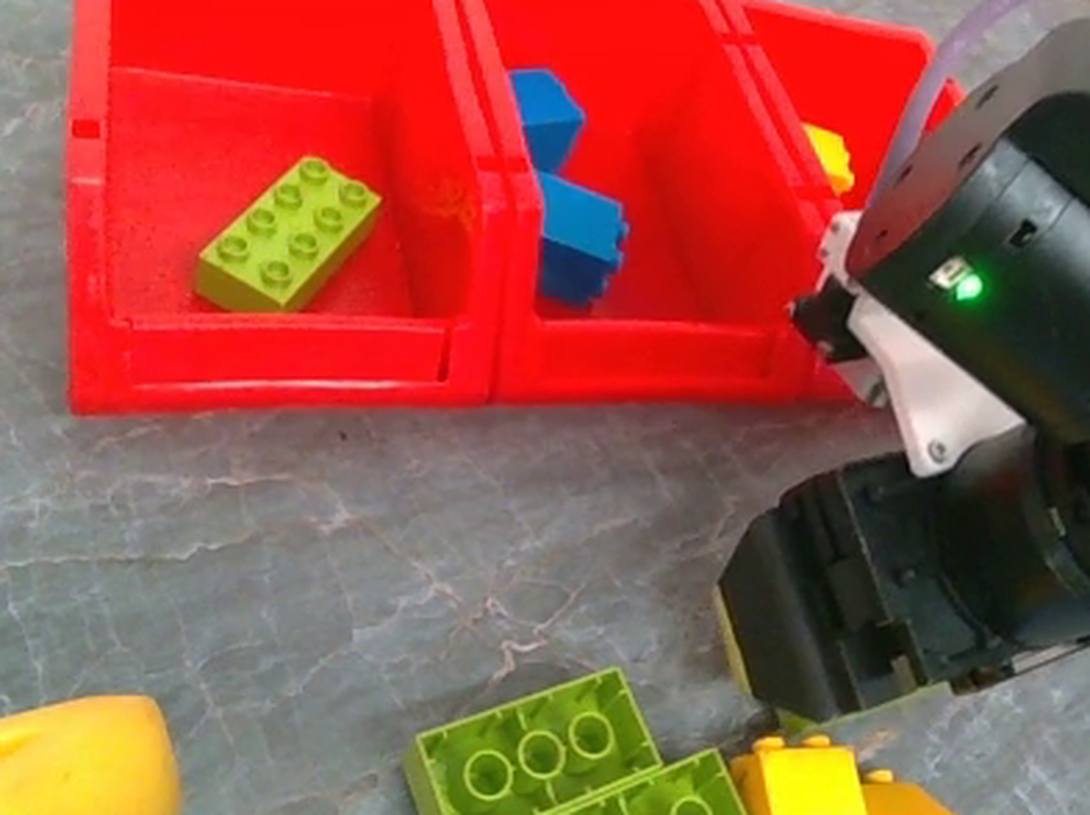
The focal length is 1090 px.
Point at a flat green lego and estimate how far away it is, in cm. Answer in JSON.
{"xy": [289, 231], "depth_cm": 37.1}
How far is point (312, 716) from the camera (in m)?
0.30
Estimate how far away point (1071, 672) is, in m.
0.42
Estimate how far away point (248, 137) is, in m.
0.41
